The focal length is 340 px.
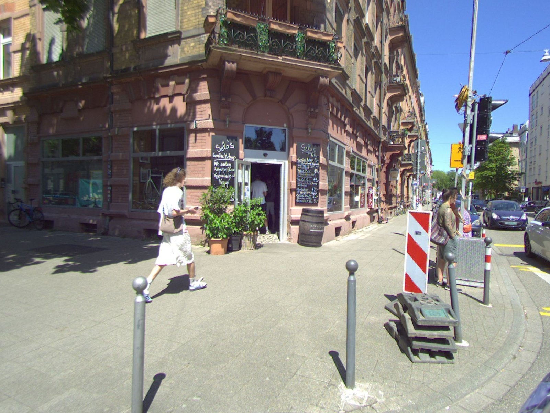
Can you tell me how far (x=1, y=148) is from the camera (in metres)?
13.0

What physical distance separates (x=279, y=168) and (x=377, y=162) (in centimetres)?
1094

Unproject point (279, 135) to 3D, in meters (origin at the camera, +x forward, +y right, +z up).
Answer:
(9.27, 0.15, 1.87)

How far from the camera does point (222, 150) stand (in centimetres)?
853

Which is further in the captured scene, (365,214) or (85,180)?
(365,214)

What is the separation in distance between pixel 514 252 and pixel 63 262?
1168 centimetres

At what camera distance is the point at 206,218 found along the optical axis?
7.70m

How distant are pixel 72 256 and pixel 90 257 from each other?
0.39 m

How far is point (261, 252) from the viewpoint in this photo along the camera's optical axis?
25.2ft

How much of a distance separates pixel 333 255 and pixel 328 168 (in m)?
4.92

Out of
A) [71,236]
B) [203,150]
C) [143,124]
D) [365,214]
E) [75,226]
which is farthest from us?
[365,214]

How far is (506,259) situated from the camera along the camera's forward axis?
887 centimetres

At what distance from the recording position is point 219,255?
7.36 m

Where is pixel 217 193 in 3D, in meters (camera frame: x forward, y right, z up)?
(7.73, -1.28, 0.28)

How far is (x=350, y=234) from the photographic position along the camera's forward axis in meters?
12.0

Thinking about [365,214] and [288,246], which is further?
[365,214]

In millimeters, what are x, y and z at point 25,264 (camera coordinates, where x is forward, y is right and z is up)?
(6591, -4658, -1048)

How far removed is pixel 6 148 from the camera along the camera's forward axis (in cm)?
1275

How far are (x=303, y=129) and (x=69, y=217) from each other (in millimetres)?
7700

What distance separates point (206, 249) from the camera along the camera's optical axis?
733 cm

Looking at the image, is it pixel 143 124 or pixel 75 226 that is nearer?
pixel 143 124

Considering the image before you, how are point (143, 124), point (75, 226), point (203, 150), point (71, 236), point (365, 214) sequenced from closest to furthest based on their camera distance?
point (203, 150) → point (143, 124) → point (71, 236) → point (75, 226) → point (365, 214)

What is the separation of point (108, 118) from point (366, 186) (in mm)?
11271
